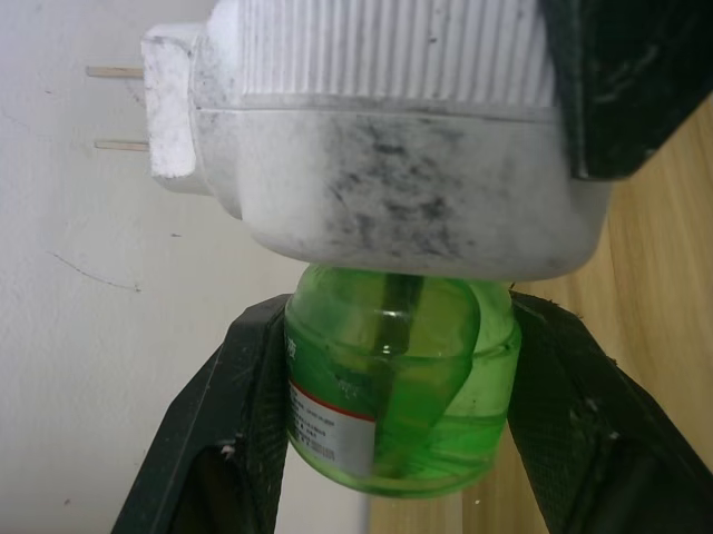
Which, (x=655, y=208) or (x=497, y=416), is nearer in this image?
(x=497, y=416)

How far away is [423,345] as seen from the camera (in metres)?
0.065

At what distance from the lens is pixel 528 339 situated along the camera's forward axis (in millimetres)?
76

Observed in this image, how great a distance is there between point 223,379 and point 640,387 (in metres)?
0.062

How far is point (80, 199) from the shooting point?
6.99 inches

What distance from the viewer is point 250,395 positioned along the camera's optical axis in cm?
6.2

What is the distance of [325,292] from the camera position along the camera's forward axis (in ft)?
0.231

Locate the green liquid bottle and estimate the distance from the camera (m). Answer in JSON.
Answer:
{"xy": [394, 385], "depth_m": 0.065}

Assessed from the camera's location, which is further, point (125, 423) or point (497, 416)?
point (125, 423)

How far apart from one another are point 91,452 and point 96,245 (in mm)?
81

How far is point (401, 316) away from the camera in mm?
65

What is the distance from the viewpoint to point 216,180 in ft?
0.208

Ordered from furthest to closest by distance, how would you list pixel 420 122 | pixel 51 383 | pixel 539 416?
pixel 51 383 > pixel 539 416 > pixel 420 122

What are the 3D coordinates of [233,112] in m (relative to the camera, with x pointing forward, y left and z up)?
(0.059, 0.016, 0.020)

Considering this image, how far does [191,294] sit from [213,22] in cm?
16.4

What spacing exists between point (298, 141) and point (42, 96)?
175mm

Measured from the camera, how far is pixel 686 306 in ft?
0.575

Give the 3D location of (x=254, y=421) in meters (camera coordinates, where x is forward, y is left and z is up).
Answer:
(0.062, 0.014, -0.023)
